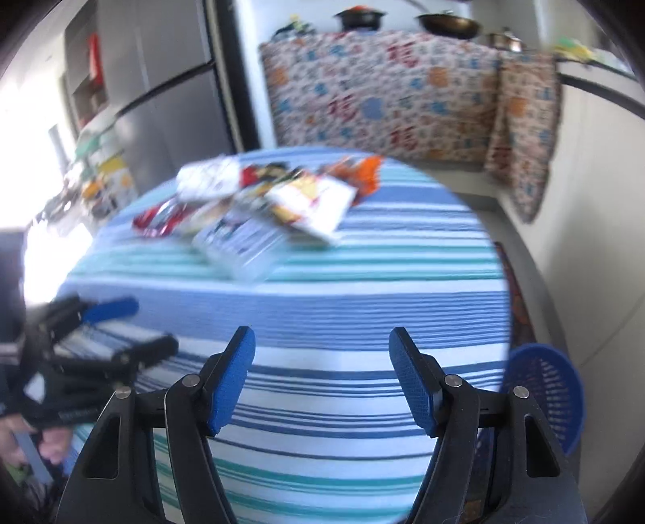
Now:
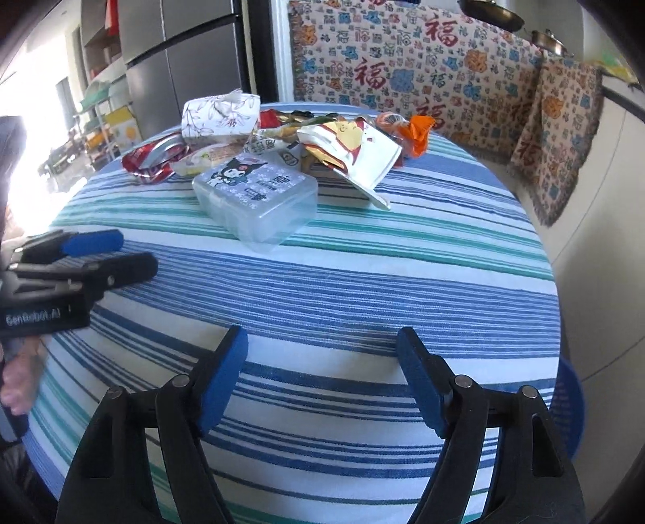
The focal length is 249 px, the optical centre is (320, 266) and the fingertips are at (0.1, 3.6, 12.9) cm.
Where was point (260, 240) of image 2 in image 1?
[248, 281]
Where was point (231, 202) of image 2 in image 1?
[224, 254]
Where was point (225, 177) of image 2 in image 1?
[218, 235]
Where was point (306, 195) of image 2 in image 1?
[279, 243]
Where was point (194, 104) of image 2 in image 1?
[187, 169]
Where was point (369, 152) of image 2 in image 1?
[325, 201]
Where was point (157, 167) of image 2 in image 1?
[162, 225]
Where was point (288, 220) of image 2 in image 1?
[268, 263]
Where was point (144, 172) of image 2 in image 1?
[151, 230]
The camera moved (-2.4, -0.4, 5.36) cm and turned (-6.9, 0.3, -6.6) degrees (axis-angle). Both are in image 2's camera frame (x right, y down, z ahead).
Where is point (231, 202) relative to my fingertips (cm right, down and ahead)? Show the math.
Match in image 1: (224, 254)
Lens distortion: too large to triangulate
Depth by eye ≈ 14.2 cm
Right of the camera ≈ -5.4 cm
Down from the camera ≈ -4.0 cm
Offset = (right, down, depth) - fingertips = (-5.4, -4.0, 14.2) - (0.1, 3.6, 12.9) = (-5.5, -7.6, 1.3) cm
Between the fingers? no
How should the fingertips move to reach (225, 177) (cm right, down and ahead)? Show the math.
Match in image 1: (218, 235)
Lens distortion: too large to triangulate
Depth by eye ≈ 16.1 cm
Right of the camera ≈ -6.8 cm
Down from the camera ≈ -6.4 cm
Offset = (right, down, depth) - fingertips = (-6.8, -6.4, 16.1) - (0.1, 3.6, 12.9) = (-6.9, -10.0, 3.2) cm
Between the fingers? no
